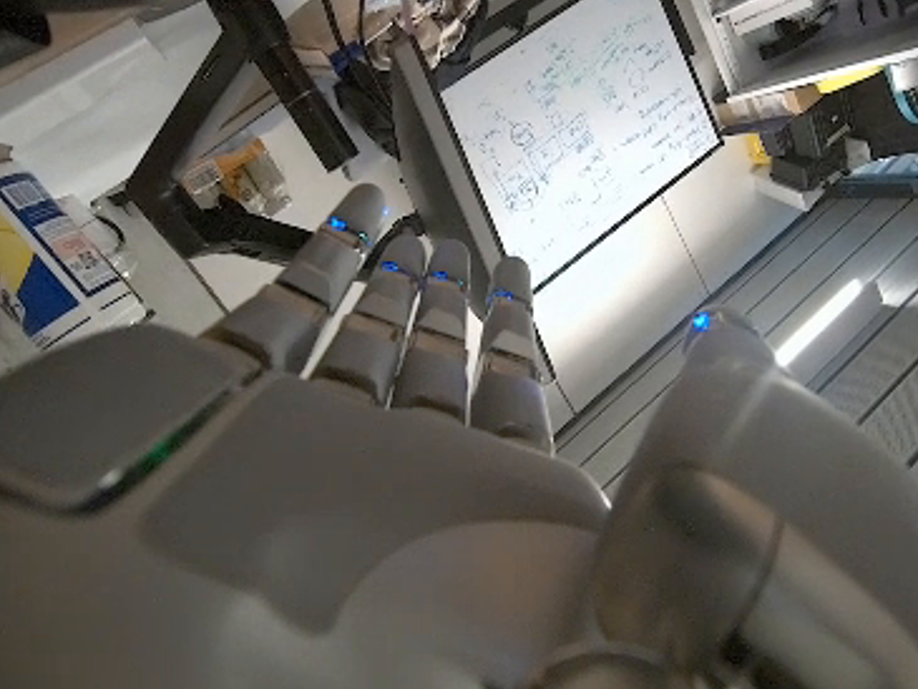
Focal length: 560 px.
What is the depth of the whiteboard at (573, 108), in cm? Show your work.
True span ≈ 77.2 cm
Edges: (526, 37), (639, 207)
Apparent span = √((639 − 526)² + (207 − 37)²) = 204 px
Distance from the camera = focal length × true span ÷ apparent span = 560 × 77.2 ÷ 204 = 211.9 cm
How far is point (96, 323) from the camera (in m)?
0.656
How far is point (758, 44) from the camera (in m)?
2.589
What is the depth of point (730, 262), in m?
2.904
